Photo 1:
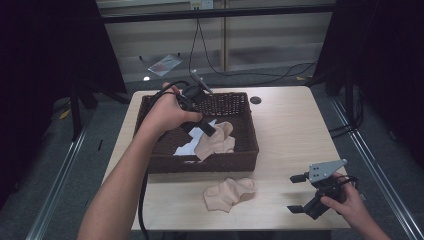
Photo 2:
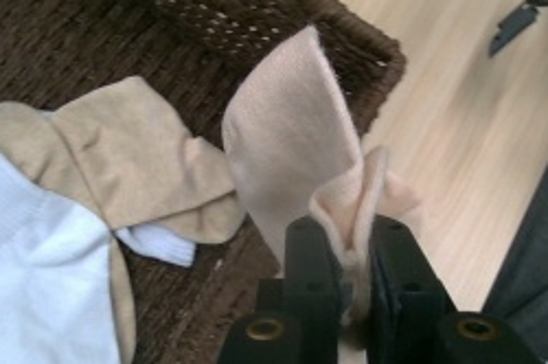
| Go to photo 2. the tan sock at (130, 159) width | 3 inches |
